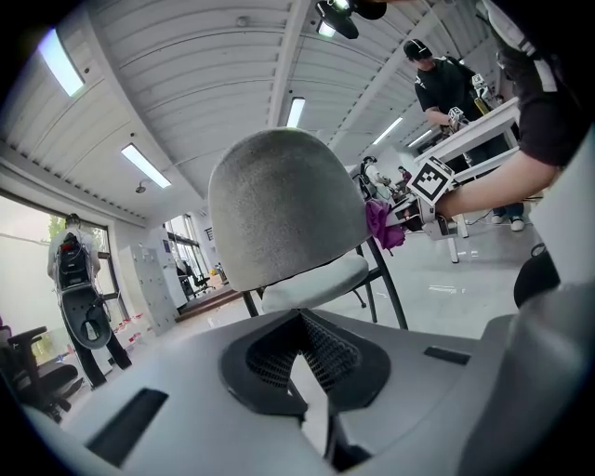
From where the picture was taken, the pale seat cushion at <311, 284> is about 43.5 cm away.
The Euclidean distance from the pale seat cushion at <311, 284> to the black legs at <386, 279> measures 25.3 cm.
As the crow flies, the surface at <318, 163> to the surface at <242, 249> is 22.5 cm.
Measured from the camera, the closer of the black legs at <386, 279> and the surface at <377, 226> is the surface at <377, 226>.
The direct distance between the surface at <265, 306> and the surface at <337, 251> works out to 34.2 cm.
